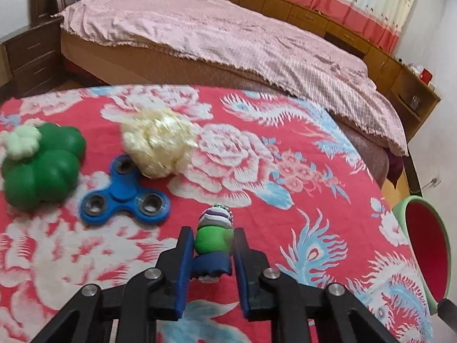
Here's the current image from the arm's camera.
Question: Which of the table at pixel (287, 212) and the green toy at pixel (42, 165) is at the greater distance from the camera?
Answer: The table is more distant.

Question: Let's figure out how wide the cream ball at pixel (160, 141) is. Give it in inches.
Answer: About 2.2 in, judging by the image.

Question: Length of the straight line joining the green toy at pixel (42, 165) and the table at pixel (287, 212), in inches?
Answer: Roughly 8.5 in in a straight line.

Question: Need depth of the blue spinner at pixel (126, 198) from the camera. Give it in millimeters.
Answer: Approximately 150 mm.

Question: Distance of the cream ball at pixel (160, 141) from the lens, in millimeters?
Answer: About 148 mm from the camera.

